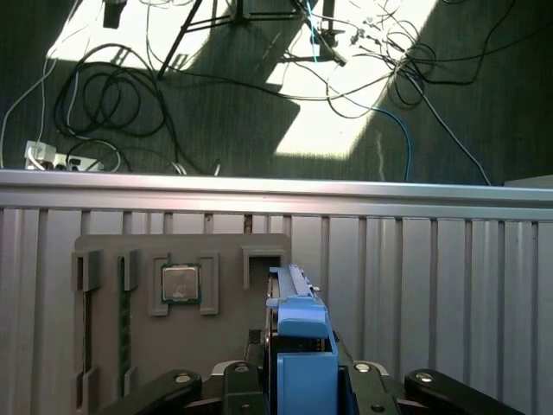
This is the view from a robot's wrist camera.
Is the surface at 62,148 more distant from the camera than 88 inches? No.
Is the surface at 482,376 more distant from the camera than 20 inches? No.
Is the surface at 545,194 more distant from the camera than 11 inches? Yes.
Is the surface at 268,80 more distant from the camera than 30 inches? Yes.
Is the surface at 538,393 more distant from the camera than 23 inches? No.
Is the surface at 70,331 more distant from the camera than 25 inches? No.
